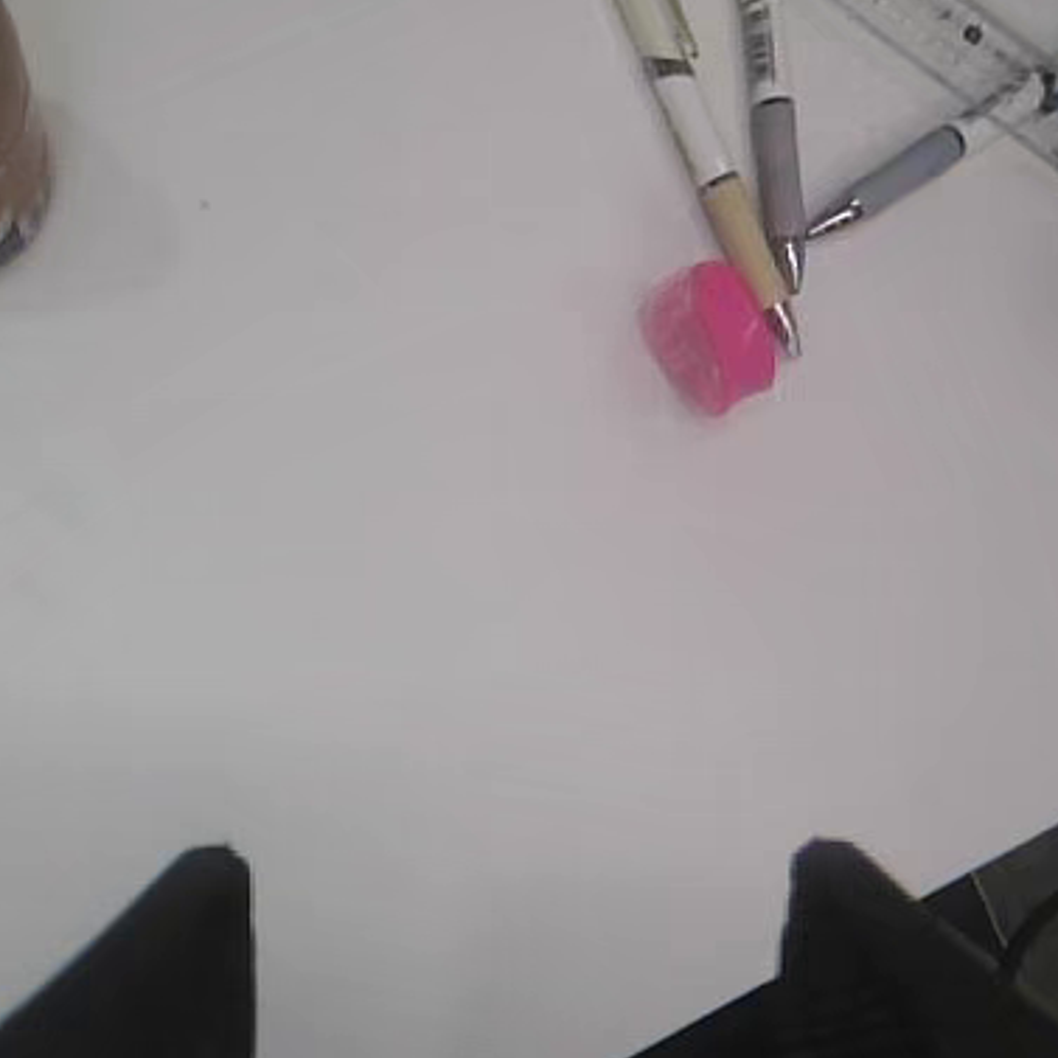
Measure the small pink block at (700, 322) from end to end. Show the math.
Actual size: about 3.9 cm
Edge pixels: (672, 275), (745, 398)
Size in pixels = sqrt((745 - 672)^2 + (398 - 275)^2) = 143 px
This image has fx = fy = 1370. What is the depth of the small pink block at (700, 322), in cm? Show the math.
Distance from the camera = focal length * actual size / size in pixels = 1370 * 3.9 / 143 = 37.4 cm
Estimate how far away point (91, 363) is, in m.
0.36
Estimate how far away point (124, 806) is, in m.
0.35
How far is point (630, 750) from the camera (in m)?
0.38
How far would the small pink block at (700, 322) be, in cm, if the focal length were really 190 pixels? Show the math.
Distance from the camera = focal length * actual size / size in pixels = 190 * 3.9 / 143 = 5.2 cm
